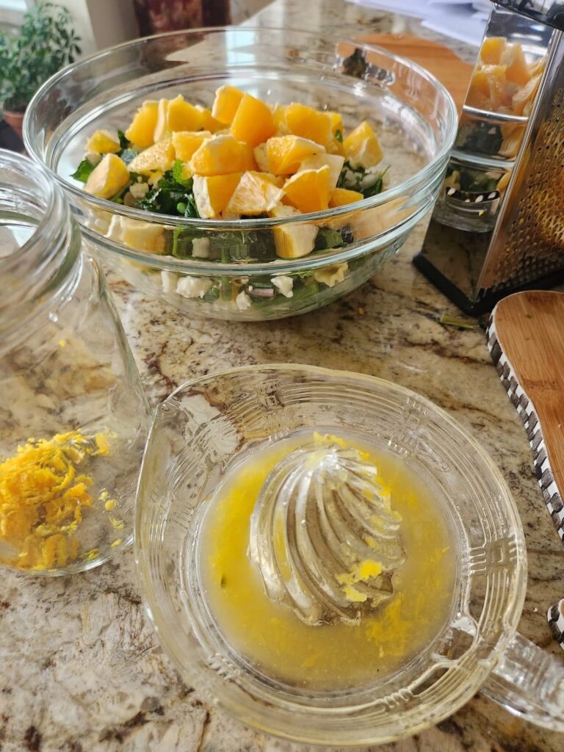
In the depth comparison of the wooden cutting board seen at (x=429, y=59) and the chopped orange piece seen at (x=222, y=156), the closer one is the chopped orange piece.
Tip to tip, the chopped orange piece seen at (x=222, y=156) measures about 3 centimetres.
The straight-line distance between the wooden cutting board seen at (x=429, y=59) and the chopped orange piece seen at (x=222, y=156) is 36 centimetres.
